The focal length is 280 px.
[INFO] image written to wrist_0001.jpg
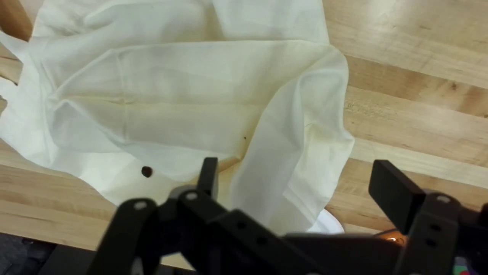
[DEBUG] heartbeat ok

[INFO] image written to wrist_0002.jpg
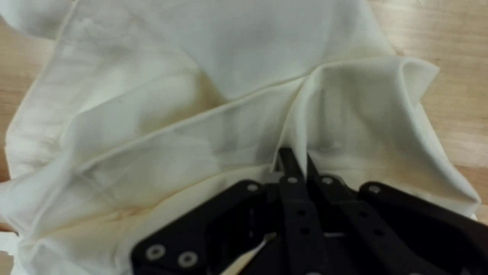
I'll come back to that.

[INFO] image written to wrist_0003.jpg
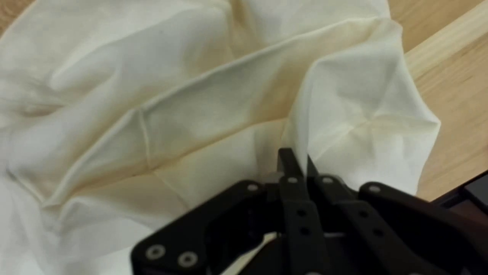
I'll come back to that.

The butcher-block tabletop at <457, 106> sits 24.9 cm from the camera.
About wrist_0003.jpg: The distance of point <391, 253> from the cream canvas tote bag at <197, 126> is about 14.8 cm.
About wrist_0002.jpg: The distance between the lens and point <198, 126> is 16.4 cm.
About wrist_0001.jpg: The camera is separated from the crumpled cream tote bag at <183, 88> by 21.9 cm.
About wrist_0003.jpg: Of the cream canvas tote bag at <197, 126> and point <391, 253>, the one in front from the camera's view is point <391, 253>.
